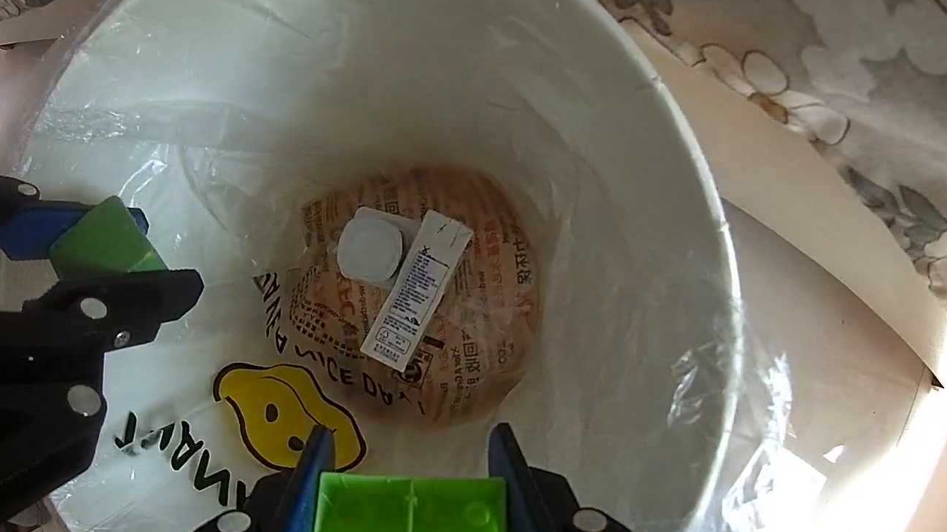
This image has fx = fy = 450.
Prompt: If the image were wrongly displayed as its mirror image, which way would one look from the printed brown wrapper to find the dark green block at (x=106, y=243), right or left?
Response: right

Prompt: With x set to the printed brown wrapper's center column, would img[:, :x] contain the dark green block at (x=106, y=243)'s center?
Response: yes

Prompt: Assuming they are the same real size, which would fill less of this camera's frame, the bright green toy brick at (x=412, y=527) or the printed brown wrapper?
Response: the printed brown wrapper

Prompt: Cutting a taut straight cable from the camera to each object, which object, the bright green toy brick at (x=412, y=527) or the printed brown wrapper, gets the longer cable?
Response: the printed brown wrapper

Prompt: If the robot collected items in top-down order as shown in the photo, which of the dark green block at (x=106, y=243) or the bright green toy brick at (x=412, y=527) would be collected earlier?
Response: the dark green block

